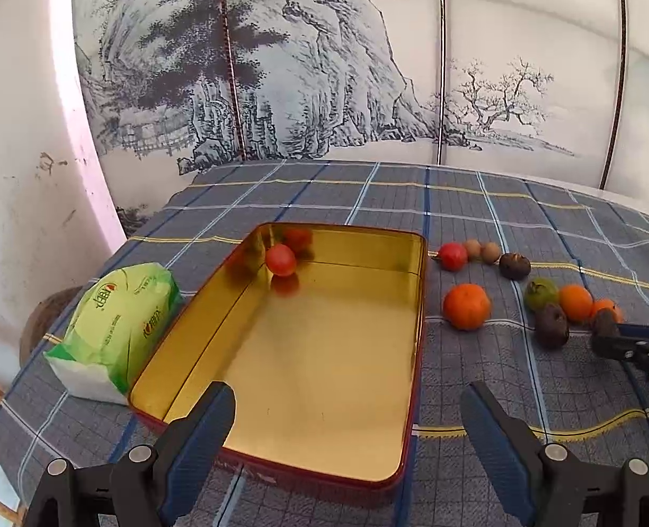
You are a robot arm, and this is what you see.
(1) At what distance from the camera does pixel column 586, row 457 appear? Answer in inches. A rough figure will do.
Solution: 6in.
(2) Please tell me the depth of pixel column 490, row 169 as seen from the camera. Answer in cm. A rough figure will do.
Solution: 74cm.
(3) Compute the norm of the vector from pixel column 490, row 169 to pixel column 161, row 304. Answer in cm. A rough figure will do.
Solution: 79cm.
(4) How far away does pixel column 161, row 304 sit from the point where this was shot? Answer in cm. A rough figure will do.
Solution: 28cm.
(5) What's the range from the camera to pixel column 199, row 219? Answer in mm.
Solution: 501mm.
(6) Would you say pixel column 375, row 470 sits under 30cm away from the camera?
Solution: Yes.
